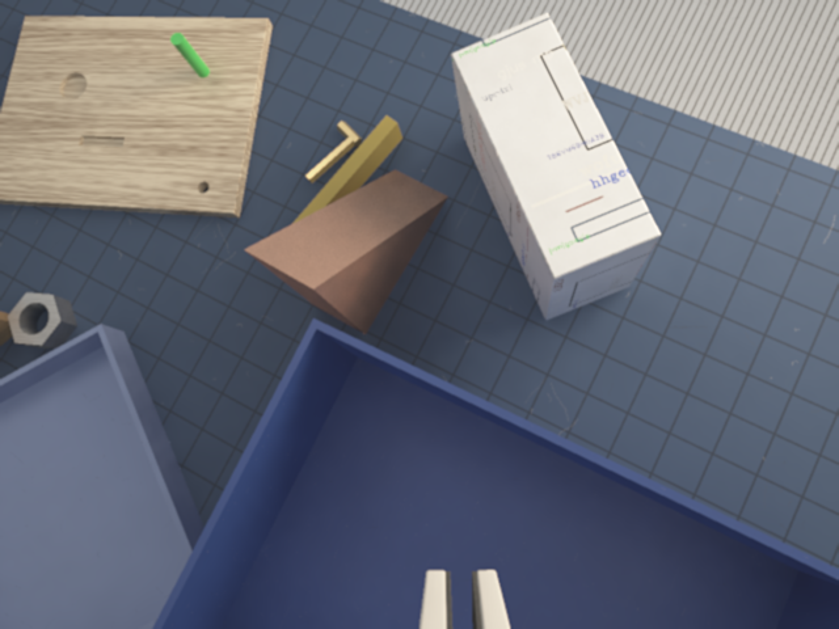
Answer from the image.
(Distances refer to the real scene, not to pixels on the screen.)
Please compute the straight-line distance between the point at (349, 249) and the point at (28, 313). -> ~0.28 m
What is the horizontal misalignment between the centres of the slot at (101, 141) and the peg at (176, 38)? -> ~0.10 m
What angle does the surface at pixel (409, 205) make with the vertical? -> ~42°
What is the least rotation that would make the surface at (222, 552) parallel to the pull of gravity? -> ~0°
